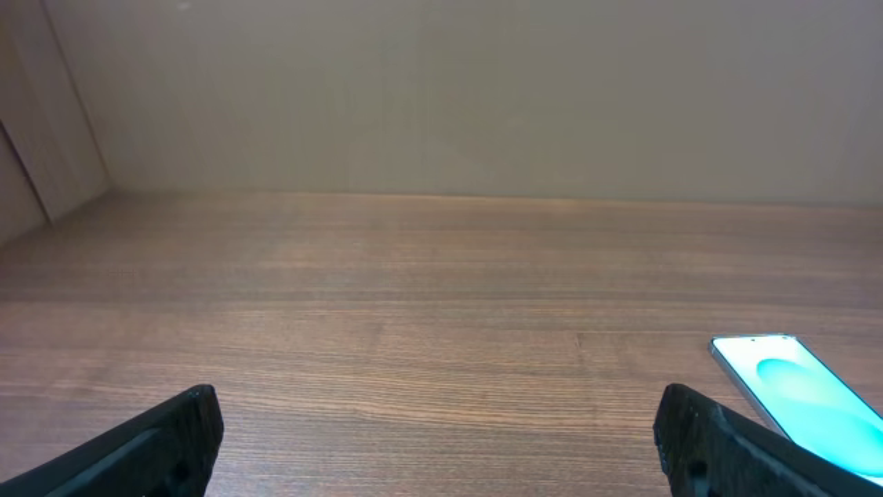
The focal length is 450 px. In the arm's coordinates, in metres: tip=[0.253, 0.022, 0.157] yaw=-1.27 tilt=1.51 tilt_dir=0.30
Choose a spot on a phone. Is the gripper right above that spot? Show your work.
Phone: pixel (805, 401)
Where the gripper would land: below the image
Gap right in the image ≈ 0.247 m
Gap up in the image ≈ 0.144 m
Image right, in the arm's axes = (cos(yaw), sin(yaw)) = (cos(-1.27), sin(-1.27)) = (0.296, -0.955)
Image up, in the arm's axes = (-sin(yaw), cos(yaw)) = (0.955, 0.296)
Move = gap right × image right + gap up × image up = 0.247 × (0.296, -0.955) + 0.144 × (0.955, 0.296) = (0.211, -0.193) m
Target = tip + move = (0.253, 0.022) + (0.211, -0.193) = (0.464, -0.171) m
Length of the move = √(0.211² + (-0.193)²) = 0.286 m
Lined up (within 0.02 m)? 0.286 ≥ 0.02, so no
